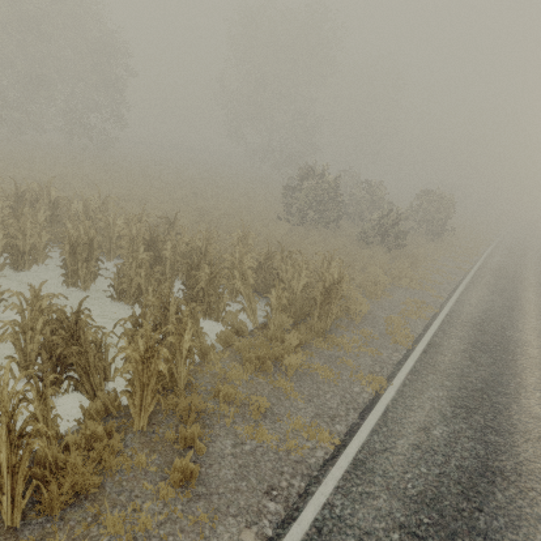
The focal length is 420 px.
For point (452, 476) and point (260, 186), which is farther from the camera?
point (260, 186)

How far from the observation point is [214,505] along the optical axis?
541cm

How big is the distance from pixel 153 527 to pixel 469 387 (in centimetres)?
767

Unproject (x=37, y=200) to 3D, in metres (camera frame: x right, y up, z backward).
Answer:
(-7.99, 2.38, -13.81)

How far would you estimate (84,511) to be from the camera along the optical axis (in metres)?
4.86

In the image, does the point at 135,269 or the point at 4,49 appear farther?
the point at 4,49

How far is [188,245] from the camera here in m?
12.5

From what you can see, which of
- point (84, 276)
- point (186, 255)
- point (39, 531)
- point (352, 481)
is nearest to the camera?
point (39, 531)

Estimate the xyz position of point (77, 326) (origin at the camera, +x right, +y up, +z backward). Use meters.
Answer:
(-3.43, -0.98, -7.16)

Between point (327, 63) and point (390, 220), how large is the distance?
1040 inches

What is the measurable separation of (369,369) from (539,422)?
344 centimetres

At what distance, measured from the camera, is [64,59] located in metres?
34.7

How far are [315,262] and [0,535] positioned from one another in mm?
10345

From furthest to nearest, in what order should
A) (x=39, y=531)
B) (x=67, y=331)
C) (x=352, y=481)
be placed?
(x=67, y=331) → (x=352, y=481) → (x=39, y=531)

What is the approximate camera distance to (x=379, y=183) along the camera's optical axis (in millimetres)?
29387

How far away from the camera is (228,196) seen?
28.6 metres

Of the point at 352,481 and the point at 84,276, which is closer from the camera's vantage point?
the point at 352,481

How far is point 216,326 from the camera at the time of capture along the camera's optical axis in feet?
36.6

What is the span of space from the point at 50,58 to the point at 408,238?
92.7ft
